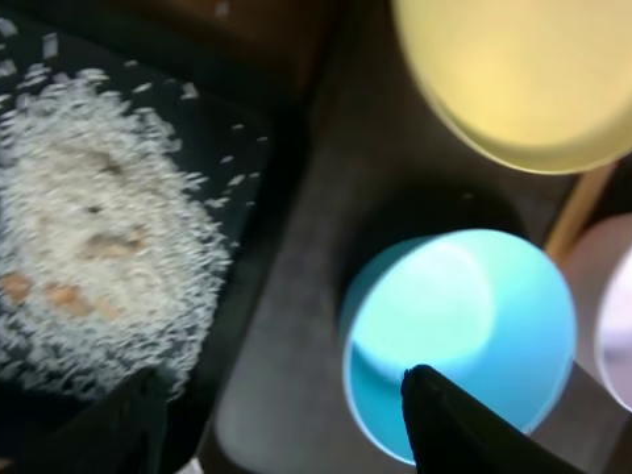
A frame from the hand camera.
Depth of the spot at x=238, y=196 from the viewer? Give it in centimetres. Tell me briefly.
Along the camera's viewing axis, the spot at x=238, y=196 is 21.2 cm out.
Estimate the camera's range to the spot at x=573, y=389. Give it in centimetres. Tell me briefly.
The spot at x=573, y=389 is at a depth of 29.1 cm.
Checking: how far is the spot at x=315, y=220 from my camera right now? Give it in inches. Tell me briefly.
The spot at x=315, y=220 is at a depth of 8.8 in.
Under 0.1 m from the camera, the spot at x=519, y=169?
No
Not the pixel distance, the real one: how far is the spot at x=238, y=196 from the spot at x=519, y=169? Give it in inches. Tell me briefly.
The estimated distance from the spot at x=519, y=169 to the spot at x=238, y=196 is 5.7 in.
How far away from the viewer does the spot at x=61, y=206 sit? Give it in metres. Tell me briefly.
The spot at x=61, y=206 appears at a camera distance of 0.182 m.
